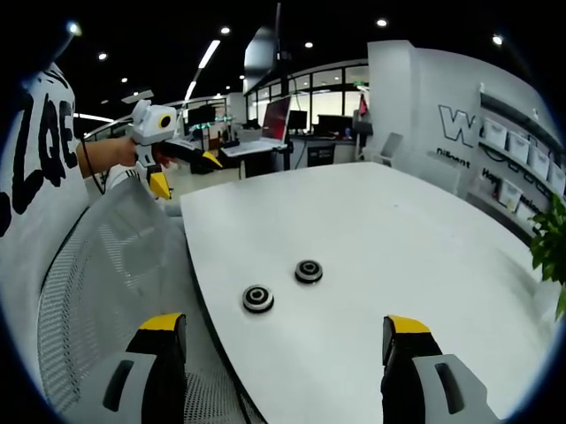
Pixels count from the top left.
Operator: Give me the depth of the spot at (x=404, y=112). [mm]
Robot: 1631
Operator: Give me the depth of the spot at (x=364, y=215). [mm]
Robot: 470
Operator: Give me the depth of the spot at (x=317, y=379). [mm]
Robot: 155
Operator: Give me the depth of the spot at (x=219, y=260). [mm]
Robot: 325
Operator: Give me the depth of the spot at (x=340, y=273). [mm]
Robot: 300
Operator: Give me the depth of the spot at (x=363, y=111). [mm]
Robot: 1989
